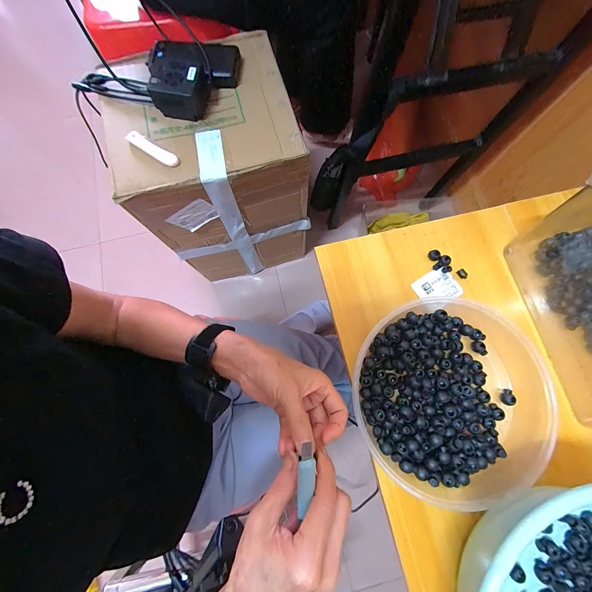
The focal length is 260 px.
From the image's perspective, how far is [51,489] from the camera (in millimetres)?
263

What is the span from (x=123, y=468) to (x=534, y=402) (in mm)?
508

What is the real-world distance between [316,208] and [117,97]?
1.667 ft

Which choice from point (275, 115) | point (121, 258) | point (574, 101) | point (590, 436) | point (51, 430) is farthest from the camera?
point (121, 258)

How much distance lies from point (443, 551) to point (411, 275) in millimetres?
331

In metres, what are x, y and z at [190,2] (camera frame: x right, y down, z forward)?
(-0.188, -0.524, 0.458)

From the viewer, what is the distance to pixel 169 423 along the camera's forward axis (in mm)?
329

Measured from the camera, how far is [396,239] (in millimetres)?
378

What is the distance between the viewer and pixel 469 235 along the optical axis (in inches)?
15.01

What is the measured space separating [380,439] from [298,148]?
0.465 meters

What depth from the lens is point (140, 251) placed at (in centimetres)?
94.6

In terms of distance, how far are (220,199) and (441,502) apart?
21.00 inches

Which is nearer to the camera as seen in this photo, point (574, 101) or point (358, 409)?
point (358, 409)

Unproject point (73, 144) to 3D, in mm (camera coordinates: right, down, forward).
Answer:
(-819, -560, 946)

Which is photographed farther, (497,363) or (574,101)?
(574,101)

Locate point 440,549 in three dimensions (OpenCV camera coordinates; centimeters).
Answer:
(16.7, 29.3, 29.7)

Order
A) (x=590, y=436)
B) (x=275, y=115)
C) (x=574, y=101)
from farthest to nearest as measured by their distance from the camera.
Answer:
(x=574, y=101) > (x=275, y=115) > (x=590, y=436)

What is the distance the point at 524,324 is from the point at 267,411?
418 millimetres

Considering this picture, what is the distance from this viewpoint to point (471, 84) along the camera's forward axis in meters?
0.470

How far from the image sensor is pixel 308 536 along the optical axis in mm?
182

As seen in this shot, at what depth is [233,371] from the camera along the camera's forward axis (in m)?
0.270

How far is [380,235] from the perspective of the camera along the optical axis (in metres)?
0.377

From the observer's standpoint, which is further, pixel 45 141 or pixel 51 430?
pixel 45 141
